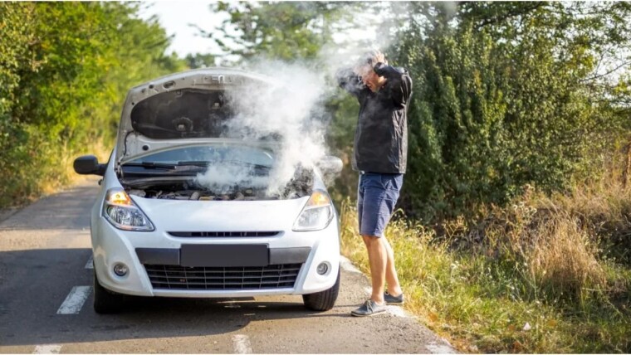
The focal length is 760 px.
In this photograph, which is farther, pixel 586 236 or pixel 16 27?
pixel 16 27

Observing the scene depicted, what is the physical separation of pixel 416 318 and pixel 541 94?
528 centimetres

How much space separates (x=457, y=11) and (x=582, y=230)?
4645 millimetres

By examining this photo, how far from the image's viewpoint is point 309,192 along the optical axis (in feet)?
19.3

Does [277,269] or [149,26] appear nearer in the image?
[277,269]

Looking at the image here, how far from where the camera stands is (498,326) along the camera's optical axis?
5.40 meters

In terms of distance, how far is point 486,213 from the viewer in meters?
9.88

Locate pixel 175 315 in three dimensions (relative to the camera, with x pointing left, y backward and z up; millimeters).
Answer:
(1070, -5781, -1057)

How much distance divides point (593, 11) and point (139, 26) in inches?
861

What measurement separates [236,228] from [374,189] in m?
1.14

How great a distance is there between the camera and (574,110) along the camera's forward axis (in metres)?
9.91

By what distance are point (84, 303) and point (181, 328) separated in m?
1.16

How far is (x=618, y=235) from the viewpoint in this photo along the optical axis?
8.15m

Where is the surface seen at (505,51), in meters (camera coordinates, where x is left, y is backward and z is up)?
(-2.60, -10.38, 1.74)

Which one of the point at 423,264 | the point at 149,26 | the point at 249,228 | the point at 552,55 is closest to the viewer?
the point at 249,228

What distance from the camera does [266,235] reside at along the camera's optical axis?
5371 mm

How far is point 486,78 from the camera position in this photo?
10039mm

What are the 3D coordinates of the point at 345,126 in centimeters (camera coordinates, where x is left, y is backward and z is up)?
(-49, -1213, 82)

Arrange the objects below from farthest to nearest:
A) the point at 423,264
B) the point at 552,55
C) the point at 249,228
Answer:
the point at 552,55
the point at 423,264
the point at 249,228

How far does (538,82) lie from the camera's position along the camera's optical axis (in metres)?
9.95

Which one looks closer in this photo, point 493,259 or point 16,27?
point 493,259

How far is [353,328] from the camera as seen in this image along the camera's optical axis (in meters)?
5.39

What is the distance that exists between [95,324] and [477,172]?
5.95 metres
